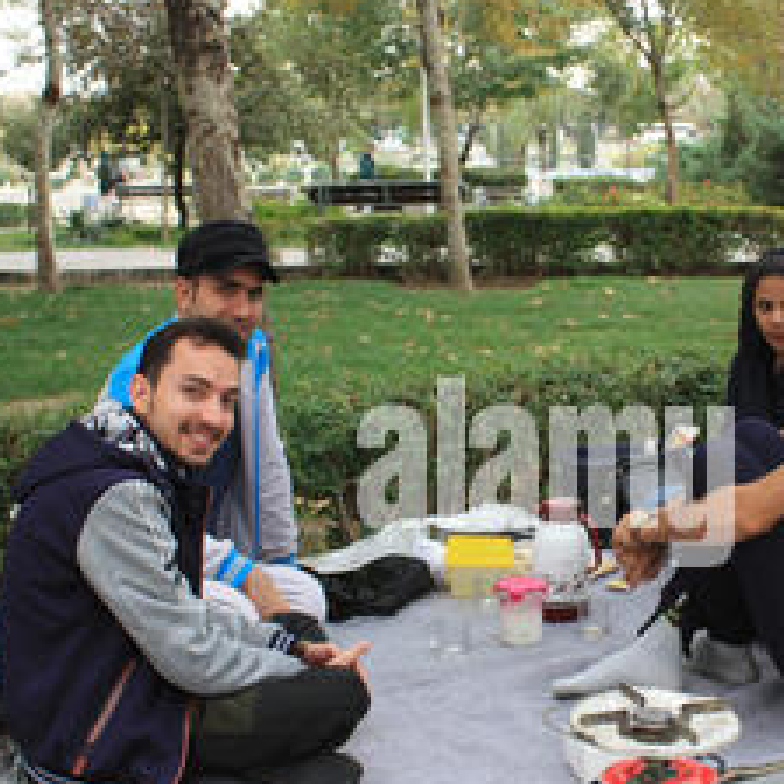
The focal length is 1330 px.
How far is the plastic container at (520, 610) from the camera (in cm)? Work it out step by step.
Edge pixels: (520, 575), (520, 646)
True size: about 24.8 cm
Size in pixels = 646 - 575 = 71 px
Depth = focal length * true size / size in pixels = 1330 * 24.8 / 71 = 464.6 cm
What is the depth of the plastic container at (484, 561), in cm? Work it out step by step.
Edge pixels: (445, 565), (516, 565)
True size: about 27.8 cm
Size in pixels = 516 - 445 = 71 px
Depth = focal length * true size / size in pixels = 1330 * 27.8 / 71 = 520.8 cm
